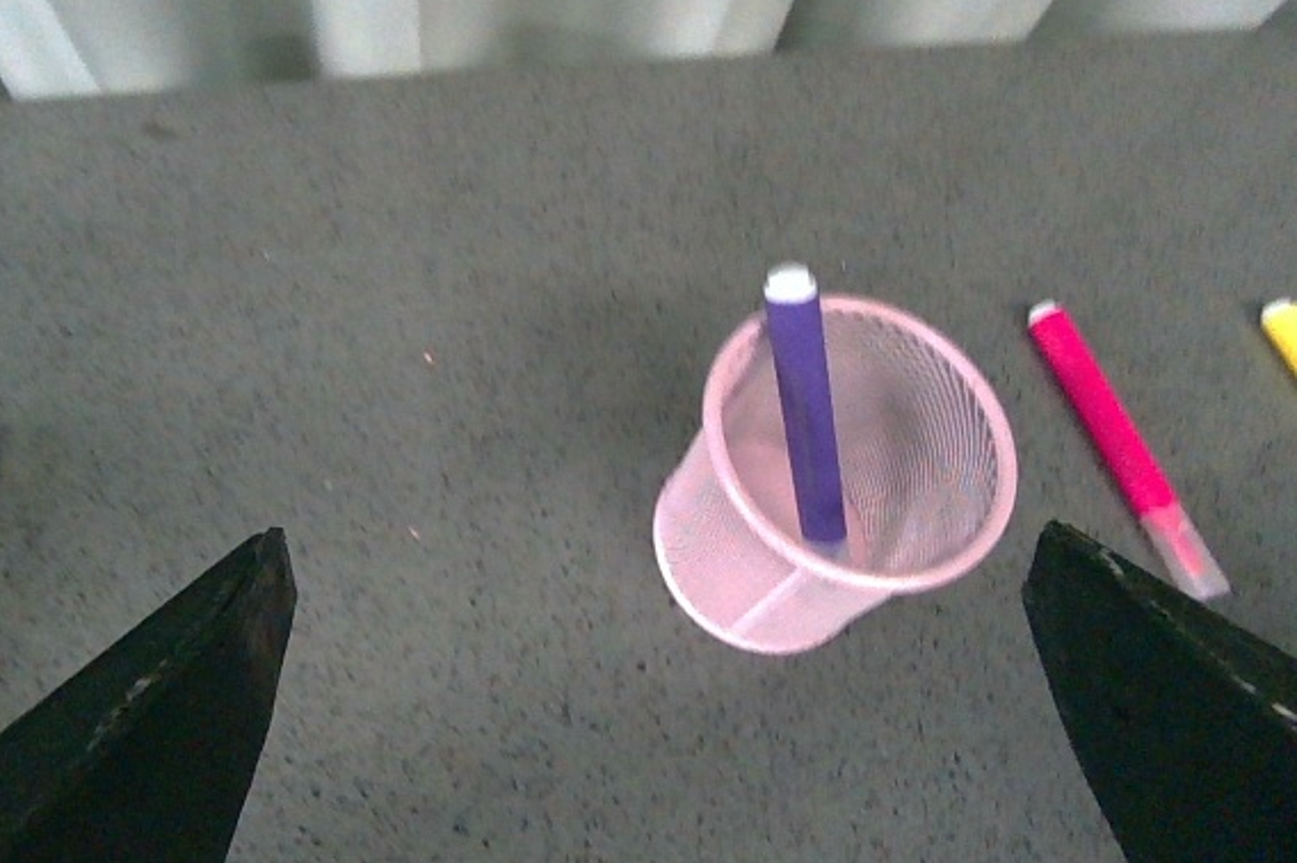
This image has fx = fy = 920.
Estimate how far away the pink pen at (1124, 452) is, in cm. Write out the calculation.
Actual size: about 13.9 cm
Edges: (1038, 304), (1210, 597)
Size in pixels = sqrt((1210 - 1038)^2 + (597 - 304)^2) = 340 px
Distance = focal length * actual size / size in pixels = 920 * 13.9 / 340 = 37.6 cm
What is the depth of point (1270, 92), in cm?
52.5
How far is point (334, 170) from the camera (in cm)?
41.4
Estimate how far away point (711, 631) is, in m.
0.319
